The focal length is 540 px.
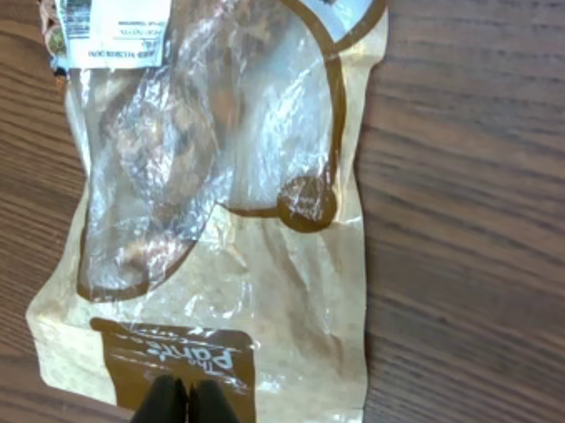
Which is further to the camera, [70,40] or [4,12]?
[4,12]

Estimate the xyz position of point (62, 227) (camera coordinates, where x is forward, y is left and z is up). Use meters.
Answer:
(0.249, 0.107, -0.008)

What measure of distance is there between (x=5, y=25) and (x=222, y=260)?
15.4 cm

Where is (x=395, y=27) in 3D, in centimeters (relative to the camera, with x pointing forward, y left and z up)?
(20.8, -4.1, 6.8)

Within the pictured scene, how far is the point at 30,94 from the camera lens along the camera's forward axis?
24.1cm

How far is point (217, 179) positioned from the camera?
0.693 feet

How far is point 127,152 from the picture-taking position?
0.209m

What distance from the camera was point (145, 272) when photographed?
212 mm

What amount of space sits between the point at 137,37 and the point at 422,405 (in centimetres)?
18.2

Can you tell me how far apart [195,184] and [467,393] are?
133 millimetres

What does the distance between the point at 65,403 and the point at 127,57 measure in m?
0.180

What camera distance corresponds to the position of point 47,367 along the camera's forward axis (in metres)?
0.258

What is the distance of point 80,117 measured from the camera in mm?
210

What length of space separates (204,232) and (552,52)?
0.451 feet

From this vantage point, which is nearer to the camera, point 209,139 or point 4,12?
point 209,139

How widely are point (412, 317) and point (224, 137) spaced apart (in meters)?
0.102

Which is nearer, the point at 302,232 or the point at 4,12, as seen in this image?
the point at 302,232

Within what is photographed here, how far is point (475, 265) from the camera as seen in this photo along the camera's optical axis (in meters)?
0.215

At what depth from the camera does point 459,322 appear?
22.0cm

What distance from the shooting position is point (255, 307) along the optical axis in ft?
0.689

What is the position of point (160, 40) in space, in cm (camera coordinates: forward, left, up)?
(19.4, 4.5, 6.3)
